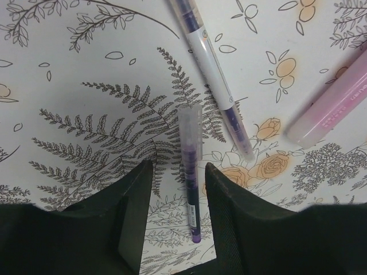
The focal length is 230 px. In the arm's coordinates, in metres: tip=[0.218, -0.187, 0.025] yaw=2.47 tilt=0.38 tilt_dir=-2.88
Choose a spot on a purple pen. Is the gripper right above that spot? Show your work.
Purple pen: pixel (190, 172)
Going straight down, the gripper lands at: (173, 158)
Error right in the picture ≈ 0.010 m
Error up in the picture ≈ -0.010 m
Picture right, in the arm's axes = (cos(yaw), sin(yaw)) = (cos(2.47), sin(2.47)) = (-0.783, 0.622)
Picture up, in the arm's axes = (-sin(yaw), cos(yaw)) = (-0.622, -0.783)
Move = error right × picture right + error up × picture up = 0.010 × (-0.783, 0.622) + (-0.010) × (-0.622, -0.783) = (-0.002, 0.014) m
Target = tip + move = (0.218, -0.187) + (-0.002, 0.014) = (0.216, -0.173) m
Length of the move = √((-0.002)² + 0.014²) = 0.014 m
Lined up (within 0.02 m)? 0.014 < 0.02, so yes
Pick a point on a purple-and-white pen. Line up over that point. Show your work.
Purple-and-white pen: pixel (213, 65)
Going straight down, the gripper lands at: (173, 158)
Error right in the picture ≈ 0.021 m
Error up in the picture ≈ 0.063 m
Picture right, in the arm's axes = (cos(yaw), sin(yaw)) = (cos(2.47), sin(2.47)) = (-0.783, 0.622)
Picture up, in the arm's axes = (-sin(yaw), cos(yaw)) = (-0.622, -0.783)
Move = error right × picture right + error up × picture up = 0.021 × (-0.783, 0.622) + 0.063 × (-0.622, -0.783) = (-0.056, -0.036) m
Target = tip + move = (0.218, -0.187) + (-0.056, -0.036) = (0.162, -0.223) m
Length of the move = √((-0.056)² + (-0.036)²) = 0.067 m
Lined up already (within 0.02 m)? 0.067 ≥ 0.02, so no
